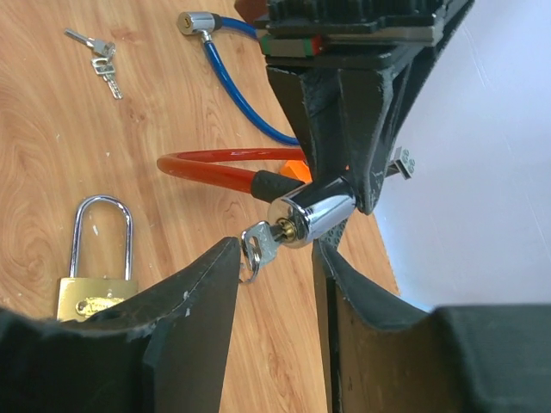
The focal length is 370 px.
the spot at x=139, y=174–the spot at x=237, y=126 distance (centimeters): 16.0
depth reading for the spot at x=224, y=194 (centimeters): 41.5
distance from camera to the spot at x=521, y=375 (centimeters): 2.9
